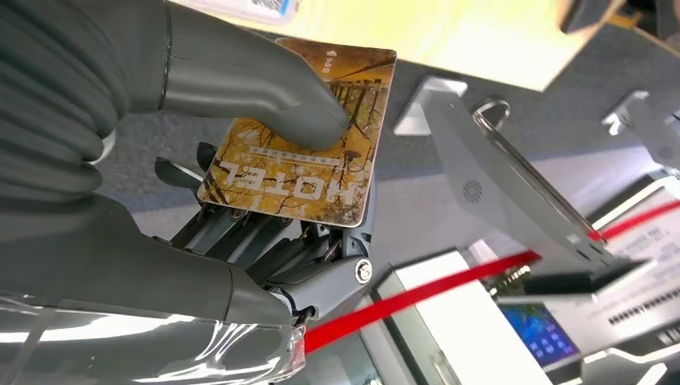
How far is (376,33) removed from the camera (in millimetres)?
315

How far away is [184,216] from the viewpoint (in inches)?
66.25
